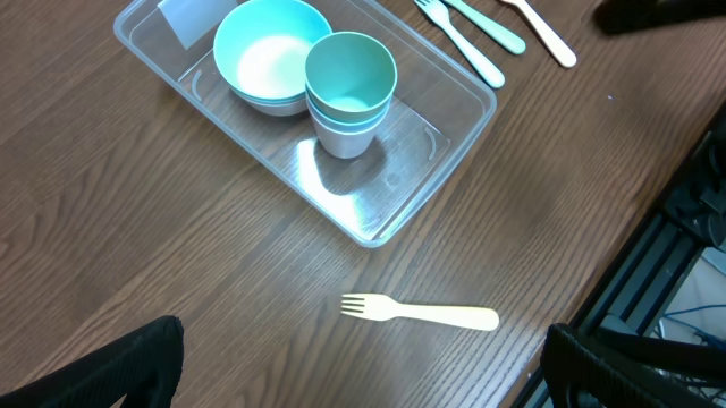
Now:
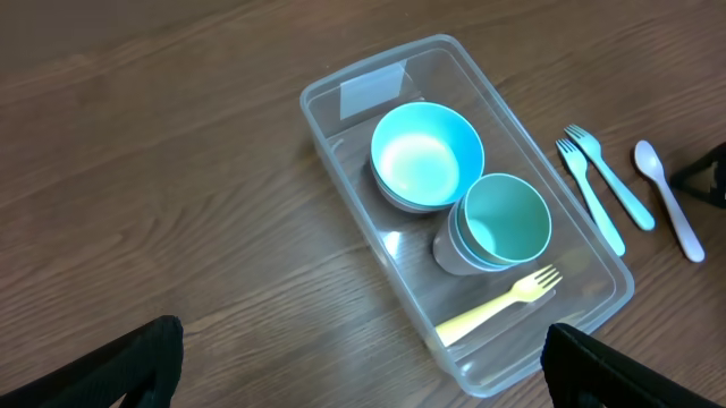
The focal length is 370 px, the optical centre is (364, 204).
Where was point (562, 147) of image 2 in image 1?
[419, 2]
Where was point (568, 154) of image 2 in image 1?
[427, 6]
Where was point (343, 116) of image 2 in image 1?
[186, 45]
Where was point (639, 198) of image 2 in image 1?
[506, 26]
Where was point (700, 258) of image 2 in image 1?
[573, 62]
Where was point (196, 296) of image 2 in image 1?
[109, 269]
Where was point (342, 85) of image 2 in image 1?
[159, 7]
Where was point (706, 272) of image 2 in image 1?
[581, 73]
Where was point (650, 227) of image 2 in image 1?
[522, 49]
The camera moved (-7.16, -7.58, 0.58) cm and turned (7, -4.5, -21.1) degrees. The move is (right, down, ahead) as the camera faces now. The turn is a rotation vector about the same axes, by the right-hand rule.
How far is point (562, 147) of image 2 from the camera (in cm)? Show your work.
Match in image 1: (419, 2)
Lens distortion: small
Without the rotation = (419, 2) rotated by (-7, 4.5, 21.1) degrees = (504, 89)
Shift in x = 504 - 562 = -58 px
Pixels from centre = 504 - 364 = 140 px
Depth = (focal length * move right - pixels from centre * move ahead) / shift = (370 * (-7.16) - 140 * 0.58) / (-58) = (-2649.2 - 81.2) / (-58) = -2730.4 / (-58) = 47.1 cm
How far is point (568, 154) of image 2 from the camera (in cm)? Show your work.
Match in image 1: (427, 6)
Lens distortion: small
Without the rotation = (427, 6) rotated by (-7, 4.5, 21.1) degrees = (510, 95)
Shift in y = 95 - 154 = -59 px
Pixels from centre = 95 - 204 = -109 px
Depth = (focal length * move down - pixels from centre * move ahead) / shift = (370 * (-7.58) - (-109) * 0.58) / (-59) = (-2804.6 - (-63.22)) / (-59) = -2741.38 / (-59) = 46.5 cm
